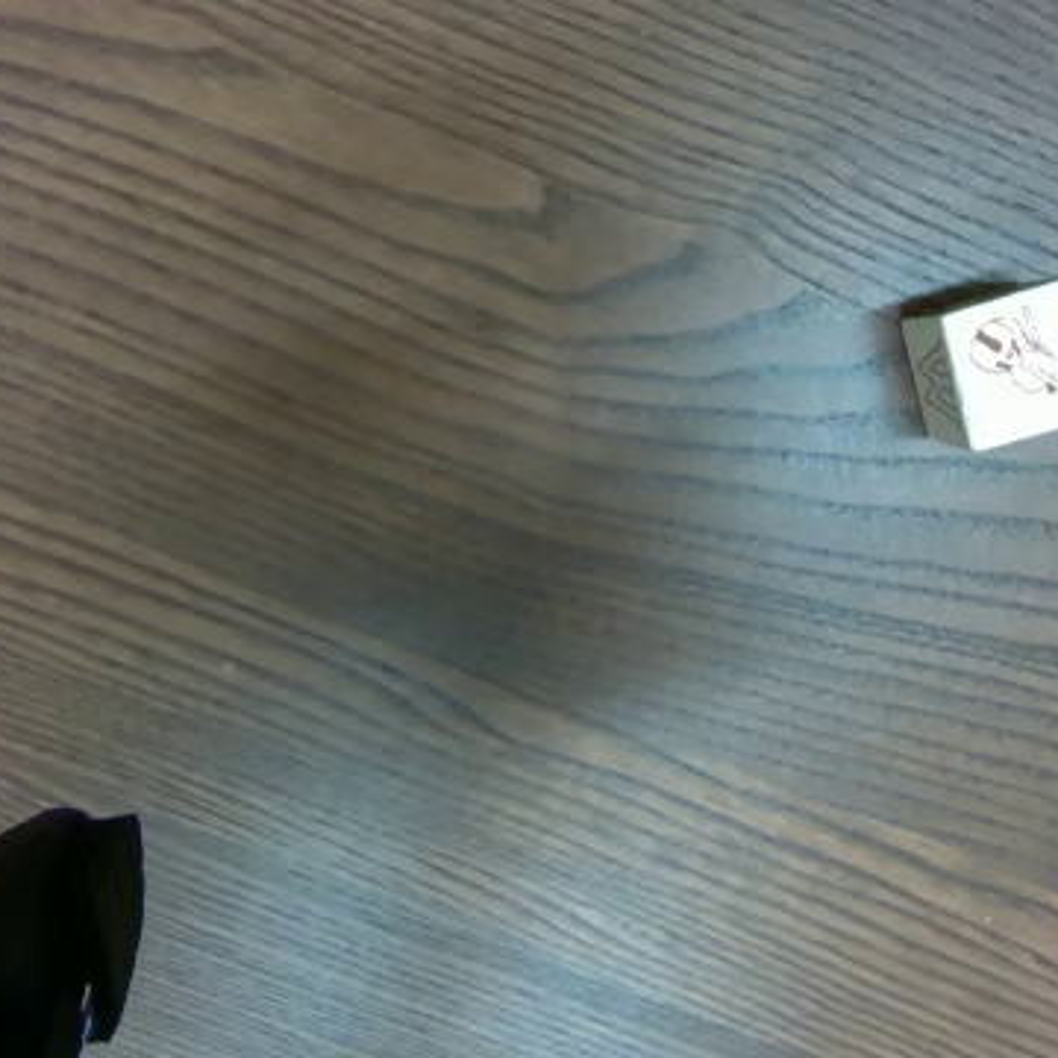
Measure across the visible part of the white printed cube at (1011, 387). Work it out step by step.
Actual size ≈ 3.0 cm
Edges: (989, 301), (1023, 435)
Apparent size = √((1023 - 989)² + (435 - 301)²) = 138 px
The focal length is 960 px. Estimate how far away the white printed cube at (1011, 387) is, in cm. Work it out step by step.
Distance from the camera = focal length × actual size / apparent size = 960 × 3.0 / 138 = 20.9 cm
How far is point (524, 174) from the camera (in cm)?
22.8
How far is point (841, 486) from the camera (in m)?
0.24
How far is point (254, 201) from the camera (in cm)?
23.0
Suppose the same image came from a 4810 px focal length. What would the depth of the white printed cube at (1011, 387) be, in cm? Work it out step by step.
Distance from the camera = focal length × actual size / apparent size = 4810 × 3.0 / 138 = 104.6 cm
